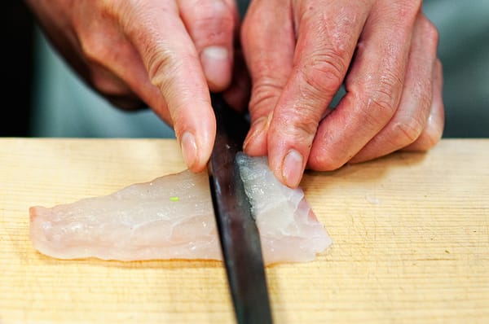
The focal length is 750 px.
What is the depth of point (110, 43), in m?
0.448
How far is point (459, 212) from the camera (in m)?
0.382
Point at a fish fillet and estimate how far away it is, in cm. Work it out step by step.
Pixel: (178, 221)
Opposite edges: (32, 226), (313, 214)
Span in pixels = √((313 - 32)² + (226 - 214)²) = 281 px
Actual span ≈ 13.5 cm
Depth = focal length · actual span / span in pixels = 750 · 13.5 / 281 = 36.0 cm
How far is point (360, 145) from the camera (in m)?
0.393
